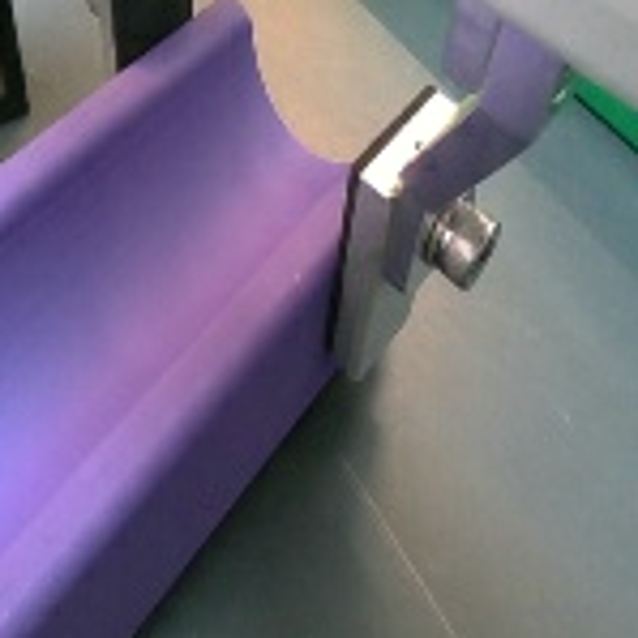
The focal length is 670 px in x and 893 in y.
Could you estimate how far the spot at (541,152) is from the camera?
approximately 202 mm

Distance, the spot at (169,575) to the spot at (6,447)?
approximately 36 mm

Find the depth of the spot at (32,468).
approximately 119 mm

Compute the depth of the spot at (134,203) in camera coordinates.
approximately 148 mm

